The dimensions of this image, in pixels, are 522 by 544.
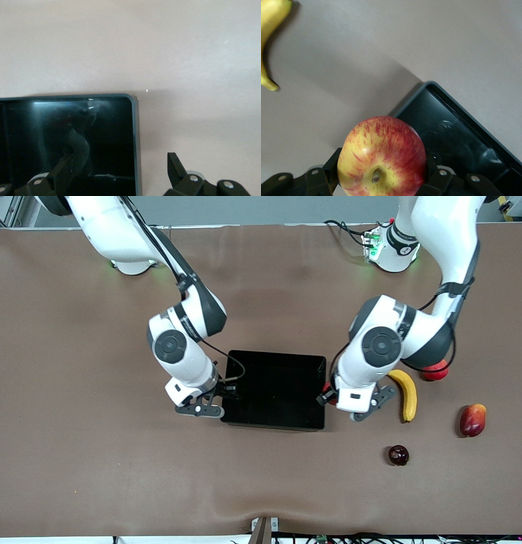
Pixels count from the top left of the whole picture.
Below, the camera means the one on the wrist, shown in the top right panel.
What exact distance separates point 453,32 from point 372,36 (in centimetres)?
16.1

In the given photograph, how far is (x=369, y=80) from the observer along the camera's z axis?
13.26 inches

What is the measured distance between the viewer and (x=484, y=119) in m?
0.346

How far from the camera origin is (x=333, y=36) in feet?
1.053

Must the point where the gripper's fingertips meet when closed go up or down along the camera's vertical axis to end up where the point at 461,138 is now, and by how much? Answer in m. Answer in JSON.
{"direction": "down", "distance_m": 0.027}

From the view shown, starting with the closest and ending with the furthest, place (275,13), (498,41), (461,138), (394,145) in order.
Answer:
1. (394,145)
2. (275,13)
3. (498,41)
4. (461,138)

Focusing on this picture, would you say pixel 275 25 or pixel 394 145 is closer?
pixel 394 145

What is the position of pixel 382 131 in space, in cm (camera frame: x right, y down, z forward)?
(-0.8, 2.4, 11.8)

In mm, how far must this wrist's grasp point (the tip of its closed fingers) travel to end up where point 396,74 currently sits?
205

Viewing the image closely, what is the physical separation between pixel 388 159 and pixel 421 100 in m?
0.243

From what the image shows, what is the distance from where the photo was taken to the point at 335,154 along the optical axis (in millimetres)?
138

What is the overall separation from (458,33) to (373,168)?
0.305m

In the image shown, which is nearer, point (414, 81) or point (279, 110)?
point (414, 81)

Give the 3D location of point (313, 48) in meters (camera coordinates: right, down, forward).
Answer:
(-0.167, -0.106, 0.327)

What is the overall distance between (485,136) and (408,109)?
0.178 m

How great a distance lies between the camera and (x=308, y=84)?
0.344 meters

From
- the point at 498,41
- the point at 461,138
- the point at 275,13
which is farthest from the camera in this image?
the point at 461,138

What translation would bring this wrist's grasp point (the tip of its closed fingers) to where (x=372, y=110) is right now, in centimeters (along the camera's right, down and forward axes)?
(-3.4, -4.0, 18.6)

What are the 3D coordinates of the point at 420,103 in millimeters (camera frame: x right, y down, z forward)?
(59, 7, 343)

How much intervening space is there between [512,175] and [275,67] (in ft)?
1.898

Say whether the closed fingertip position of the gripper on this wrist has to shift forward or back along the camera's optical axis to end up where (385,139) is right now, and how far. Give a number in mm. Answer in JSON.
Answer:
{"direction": "back", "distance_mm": 50}

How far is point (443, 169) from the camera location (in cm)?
11.4

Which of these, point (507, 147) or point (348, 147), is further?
point (507, 147)

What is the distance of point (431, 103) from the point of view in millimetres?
342

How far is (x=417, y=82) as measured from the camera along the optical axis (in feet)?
1.098

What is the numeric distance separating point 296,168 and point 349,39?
33.5cm

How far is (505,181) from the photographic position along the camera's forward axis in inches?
14.17
